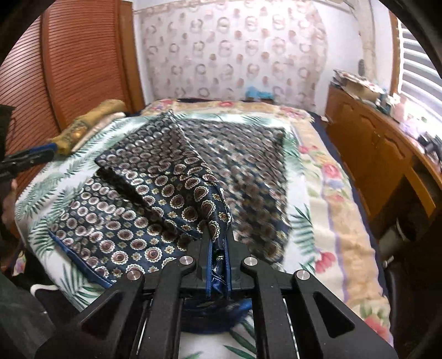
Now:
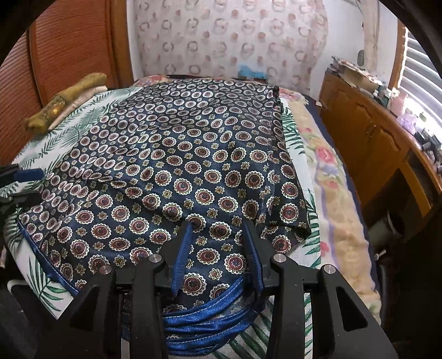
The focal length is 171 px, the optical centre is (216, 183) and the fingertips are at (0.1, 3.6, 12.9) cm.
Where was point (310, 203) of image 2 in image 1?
[306, 216]
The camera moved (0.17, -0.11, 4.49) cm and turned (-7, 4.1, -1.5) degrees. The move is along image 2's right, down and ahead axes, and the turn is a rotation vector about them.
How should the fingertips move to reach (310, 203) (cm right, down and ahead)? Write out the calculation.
Same point in image 1: (306, 216)
Lens distortion: large, but it has little effect on this depth
Corrected for the turn = (306, 216) rotated by (7, -4.1, 1.5) degrees = (289, 196)
Parallax in x = 289 − 310 = -21 px
Pixels from centre = 289 − 216 = 73 px
Depth = (focal length × move right − pixels from centre × move ahead) ÷ parallax = (171 × 0.17 − 73 × 4.49) ÷ (-21) = (29.07 − 327.77) ÷ (-21) = -298.7 ÷ (-21) = 14.2 cm
Right of the camera ≈ 8.8 cm
Down from the camera ≈ 1.9 cm
Offset = (right, down, depth) − fingertips = (8.8, 1.9, 14.2) − (0.1, 3.6, 12.9) = (8.7, -1.7, 1.3) cm
If I closed now, would that point be between the fingertips? no
